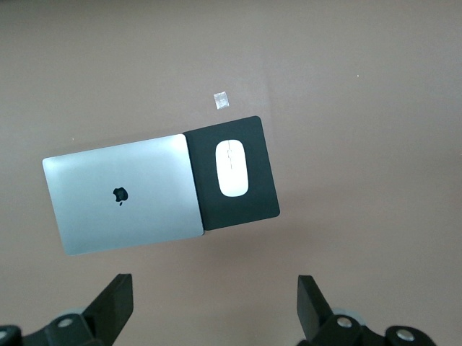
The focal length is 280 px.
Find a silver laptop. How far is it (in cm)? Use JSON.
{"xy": [125, 194], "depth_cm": 56.2}
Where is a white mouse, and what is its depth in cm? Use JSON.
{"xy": [229, 155], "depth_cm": 55.5}
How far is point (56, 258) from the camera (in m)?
0.602
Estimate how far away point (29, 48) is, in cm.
55.1
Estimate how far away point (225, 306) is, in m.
0.597
